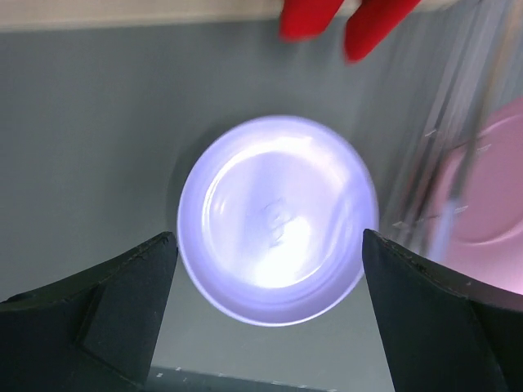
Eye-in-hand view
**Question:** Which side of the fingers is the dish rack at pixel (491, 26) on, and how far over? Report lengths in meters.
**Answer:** Right by 0.283 m

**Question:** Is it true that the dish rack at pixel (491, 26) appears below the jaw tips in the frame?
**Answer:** No

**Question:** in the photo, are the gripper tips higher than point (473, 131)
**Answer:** No

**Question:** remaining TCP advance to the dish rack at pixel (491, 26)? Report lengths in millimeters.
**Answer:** 346 mm

